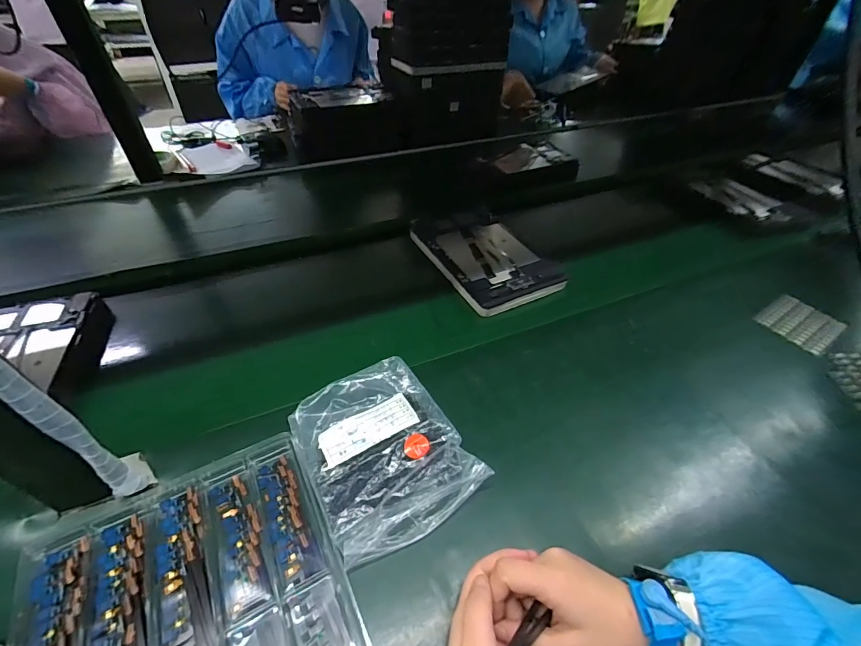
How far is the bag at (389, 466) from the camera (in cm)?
37.8
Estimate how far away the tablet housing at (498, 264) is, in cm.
63.4
